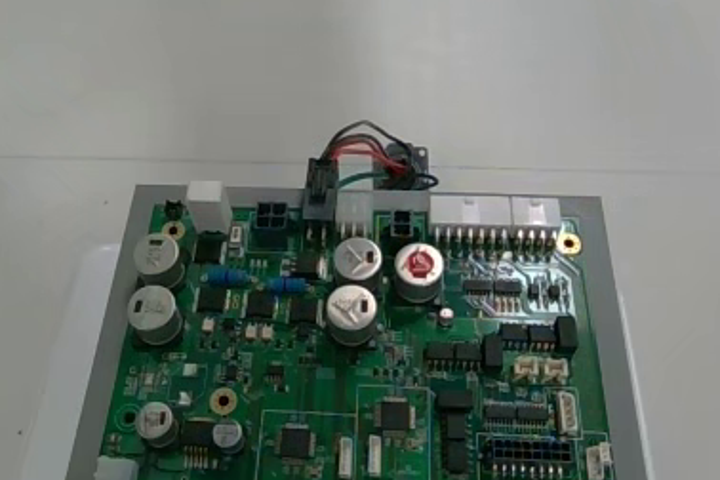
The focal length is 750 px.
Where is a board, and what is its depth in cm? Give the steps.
Location: (475, 452)
Opposite edges: (114, 389), (606, 418)
Size in pixels = √((606 − 114)² + (418 − 389)²) = 493 px
Actual size ≈ 17.2 cm
Depth = focal length × actual size / size in pixels = 750 × 17.2 / 493 = 26.2 cm
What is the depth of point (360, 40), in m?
0.57
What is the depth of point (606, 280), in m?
0.28
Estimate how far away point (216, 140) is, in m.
0.52
